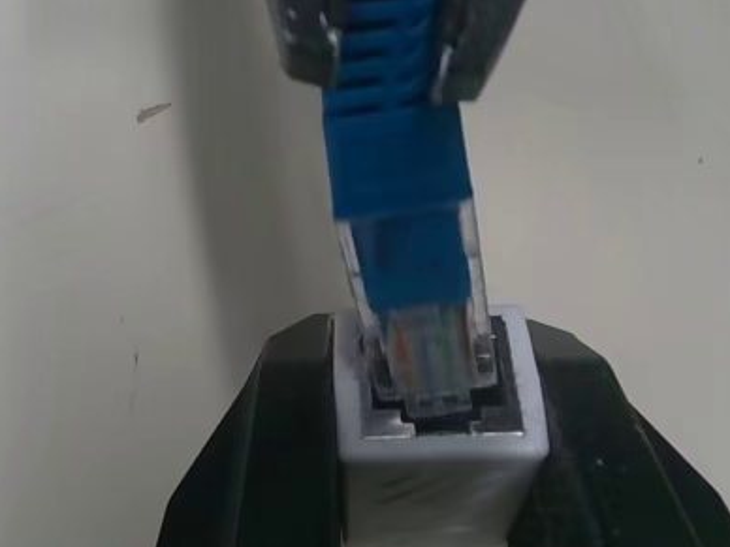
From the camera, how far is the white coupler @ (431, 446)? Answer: 7.0 cm.
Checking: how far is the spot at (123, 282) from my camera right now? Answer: 11.5 cm.
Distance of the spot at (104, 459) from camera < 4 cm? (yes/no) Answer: No.
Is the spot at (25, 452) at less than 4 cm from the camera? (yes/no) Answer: No.
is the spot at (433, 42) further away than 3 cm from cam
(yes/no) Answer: Yes.
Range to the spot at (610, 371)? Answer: 7.7 cm.
